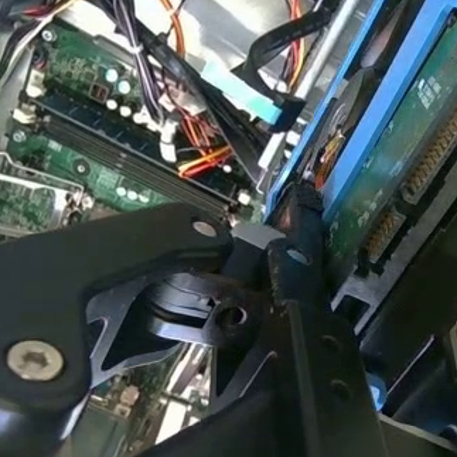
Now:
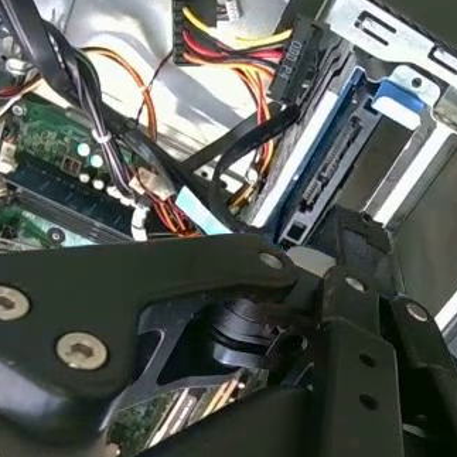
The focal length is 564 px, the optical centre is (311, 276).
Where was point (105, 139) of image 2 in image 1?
[138, 49]
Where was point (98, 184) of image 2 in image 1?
[125, 111]
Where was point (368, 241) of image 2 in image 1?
moved
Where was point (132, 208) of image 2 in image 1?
[158, 133]
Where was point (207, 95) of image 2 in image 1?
[233, 21]
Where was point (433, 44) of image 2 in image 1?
out of view
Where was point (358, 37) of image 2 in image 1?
out of view
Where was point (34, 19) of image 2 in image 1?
out of view
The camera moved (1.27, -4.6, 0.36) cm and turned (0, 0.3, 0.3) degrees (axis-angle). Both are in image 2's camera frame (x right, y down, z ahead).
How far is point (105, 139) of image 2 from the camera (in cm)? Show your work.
In image 1: (138, 49)
Lens distortion: small
Corrected for the turn = (138, 49) rotated by (0, -0.3, -0.3) degrees = (134, 50)
Shift in y = 50 - 139 = -89 px
Pixels from centre = 50 - 276 = -226 px
Depth = (focal length · move down - pixels from centre · move ahead) / shift = (564 · (-4.6) - (-226) · 0.36) / (-89) = (-2594.4 - (-81.36)) / (-89) = -2513.04 / (-89) = 28.2 cm
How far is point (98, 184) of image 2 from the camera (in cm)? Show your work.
In image 1: (125, 111)
Lens distortion: small
Corrected for the turn = (125, 111) rotated by (0, -0.3, -0.3) degrees = (121, 112)
Shift in y = 112 - 184 = -72 px
Pixels from centre = 112 - 276 = -164 px
Depth = (focal length · move down - pixels from centre · move ahead) / shift = (564 · (-4.6) - (-164) · 0.36) / (-72) = (-2594.4 - (-59.04)) / (-72) = -2535.36 / (-72) = 35.2 cm
